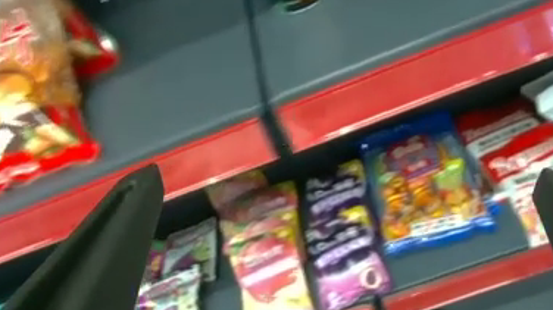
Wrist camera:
**How far from the small packs at (x=346, y=226) is the low shelf at (x=508, y=43)?**
0.456 m

**In terms of distance from the camera, by what margin does the small packs at (x=346, y=226) exceed the surface at (x=144, y=122)?**
0.309 m

**Distance, the surface at (x=274, y=291) to the surface at (x=400, y=284)?**
0.196 m

**how far away is the surface at (x=237, y=228) from the camera in this shot**
0.847 m

**whats closer to the camera the low shelf at (x=508, y=43) or the surface at (x=274, y=291)**
the low shelf at (x=508, y=43)

